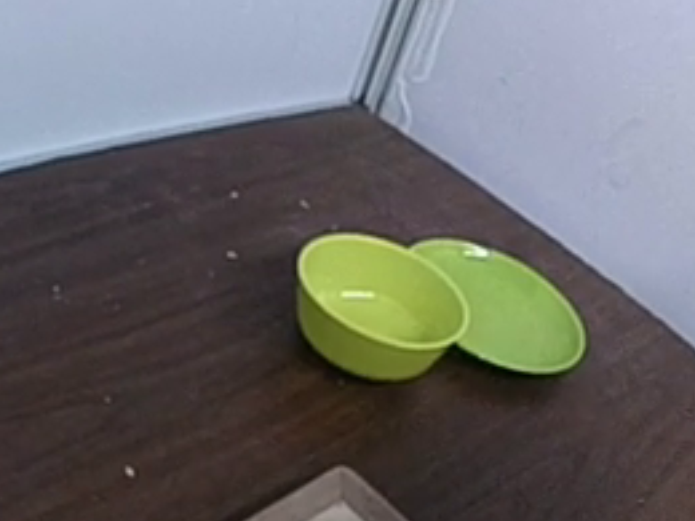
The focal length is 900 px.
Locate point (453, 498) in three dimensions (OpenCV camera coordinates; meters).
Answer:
(0.062, 0.135, 0.505)

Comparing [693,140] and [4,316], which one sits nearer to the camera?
[4,316]

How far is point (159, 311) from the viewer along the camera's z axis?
55.9cm

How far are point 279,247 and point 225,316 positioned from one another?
105mm

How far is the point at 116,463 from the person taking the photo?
44.4 cm

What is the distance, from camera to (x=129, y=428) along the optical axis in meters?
0.467

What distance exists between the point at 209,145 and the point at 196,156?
2.6 cm

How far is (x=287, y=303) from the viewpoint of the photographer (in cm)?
60.9

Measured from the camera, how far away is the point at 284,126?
2.767 ft

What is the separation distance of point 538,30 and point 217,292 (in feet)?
1.530

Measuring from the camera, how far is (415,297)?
0.607m

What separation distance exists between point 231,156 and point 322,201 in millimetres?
88

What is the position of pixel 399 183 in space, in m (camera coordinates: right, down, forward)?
(0.048, -0.071, 0.822)

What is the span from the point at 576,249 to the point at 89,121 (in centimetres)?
48.4

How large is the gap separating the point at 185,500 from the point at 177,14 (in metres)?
0.444

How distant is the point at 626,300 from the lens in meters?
0.785

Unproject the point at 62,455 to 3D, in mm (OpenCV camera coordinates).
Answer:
(-145, 98, 436)

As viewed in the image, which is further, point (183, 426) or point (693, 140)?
point (693, 140)

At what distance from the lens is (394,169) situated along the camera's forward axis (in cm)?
84.4

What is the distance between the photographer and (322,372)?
0.560 meters
